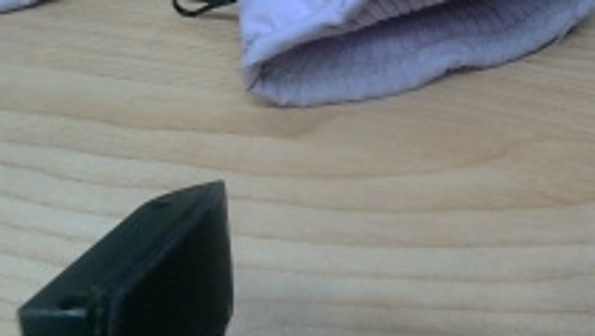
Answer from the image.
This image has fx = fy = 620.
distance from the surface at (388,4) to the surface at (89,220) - 0.09 m.
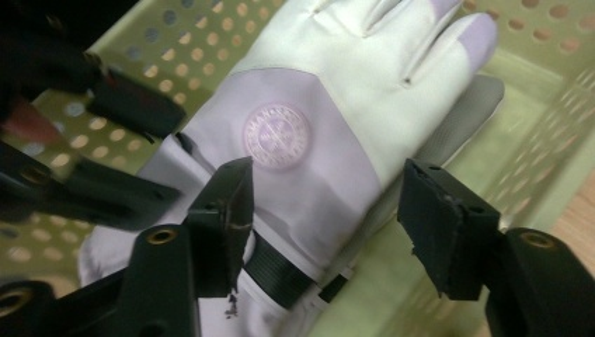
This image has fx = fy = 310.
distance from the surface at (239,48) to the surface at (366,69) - 0.13 m.
